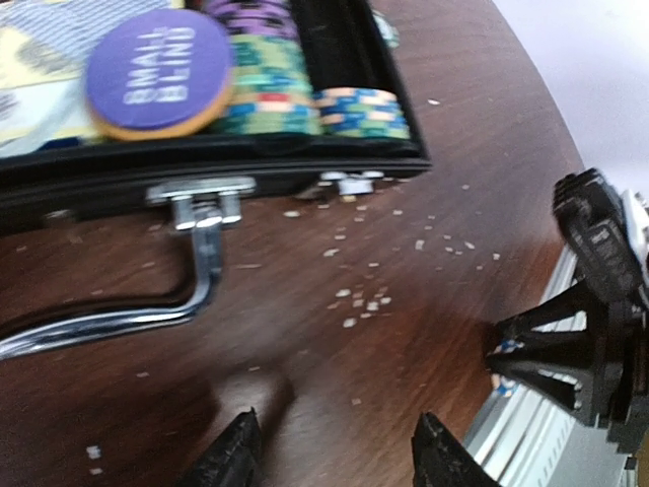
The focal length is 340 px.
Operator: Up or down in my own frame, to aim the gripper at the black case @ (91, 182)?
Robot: Up
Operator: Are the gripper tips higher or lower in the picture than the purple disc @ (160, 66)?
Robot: Lower
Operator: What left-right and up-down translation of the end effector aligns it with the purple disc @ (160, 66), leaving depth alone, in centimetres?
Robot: Left: 5.1 cm; up: 10.3 cm
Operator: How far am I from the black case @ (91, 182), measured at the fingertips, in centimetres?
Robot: About 9.8 cm
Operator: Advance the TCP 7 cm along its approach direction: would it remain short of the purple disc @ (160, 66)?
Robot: Nope
